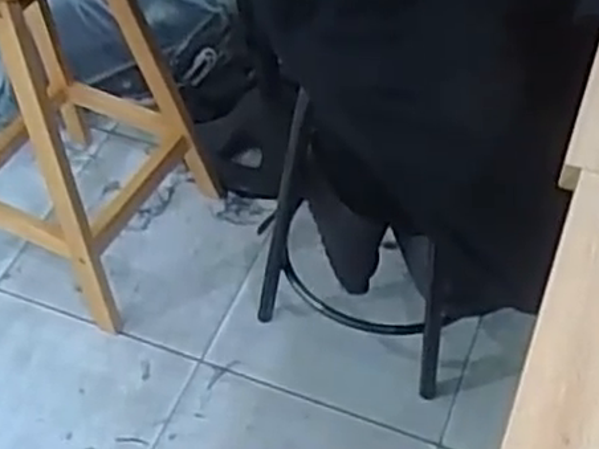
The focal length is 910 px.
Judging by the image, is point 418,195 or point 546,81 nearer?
point 546,81

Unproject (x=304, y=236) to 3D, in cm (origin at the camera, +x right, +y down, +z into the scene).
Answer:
(0.8, 2.0, 156.1)

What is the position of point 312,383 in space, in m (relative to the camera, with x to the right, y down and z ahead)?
(0.020, 0.245, 1.411)

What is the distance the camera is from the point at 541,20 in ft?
2.590

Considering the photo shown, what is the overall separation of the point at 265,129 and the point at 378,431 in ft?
2.063

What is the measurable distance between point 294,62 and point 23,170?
90.8 cm

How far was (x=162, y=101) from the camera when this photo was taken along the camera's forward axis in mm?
1482

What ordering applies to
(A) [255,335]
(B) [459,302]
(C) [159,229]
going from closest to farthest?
1. (B) [459,302]
2. (A) [255,335]
3. (C) [159,229]

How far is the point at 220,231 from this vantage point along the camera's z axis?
5.327 ft

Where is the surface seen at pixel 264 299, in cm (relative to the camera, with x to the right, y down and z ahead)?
(-5.7, 12.2, 147.7)

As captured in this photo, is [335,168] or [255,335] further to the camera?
[255,335]

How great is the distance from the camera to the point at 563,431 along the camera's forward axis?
524 millimetres

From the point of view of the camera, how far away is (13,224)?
1389 millimetres

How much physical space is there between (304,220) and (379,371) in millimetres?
295

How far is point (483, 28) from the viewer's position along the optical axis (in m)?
0.827

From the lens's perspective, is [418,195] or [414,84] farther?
[418,195]

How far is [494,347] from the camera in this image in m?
1.446

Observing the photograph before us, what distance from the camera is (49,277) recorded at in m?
1.538

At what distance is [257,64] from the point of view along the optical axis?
1.733m

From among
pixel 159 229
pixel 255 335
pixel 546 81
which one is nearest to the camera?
pixel 546 81

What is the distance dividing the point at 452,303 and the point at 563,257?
702 mm

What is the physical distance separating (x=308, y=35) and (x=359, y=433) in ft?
2.252

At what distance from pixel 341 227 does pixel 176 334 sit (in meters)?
0.354
